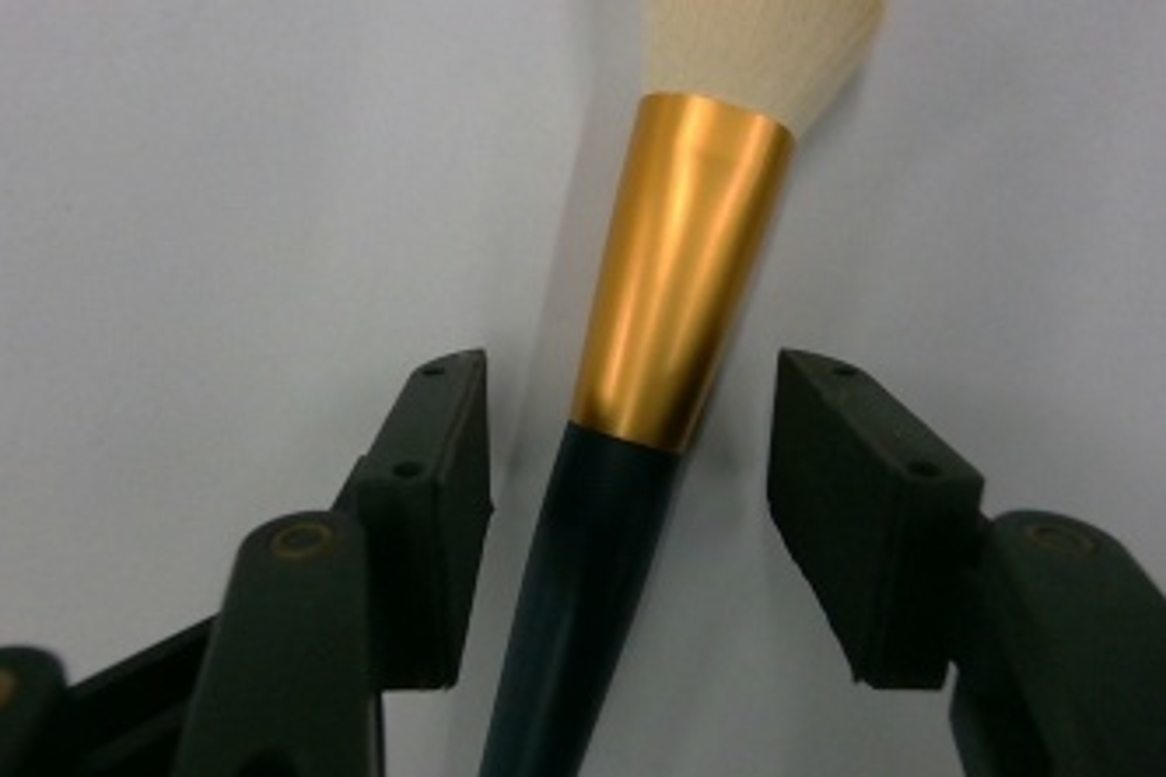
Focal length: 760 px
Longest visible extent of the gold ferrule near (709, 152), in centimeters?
~4.9 centimeters
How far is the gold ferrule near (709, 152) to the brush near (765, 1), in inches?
~1.0 inches
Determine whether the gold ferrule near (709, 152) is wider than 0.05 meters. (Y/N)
N
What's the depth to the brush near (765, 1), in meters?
~0.109 meters
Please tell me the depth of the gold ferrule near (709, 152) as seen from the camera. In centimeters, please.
~10.6 centimeters
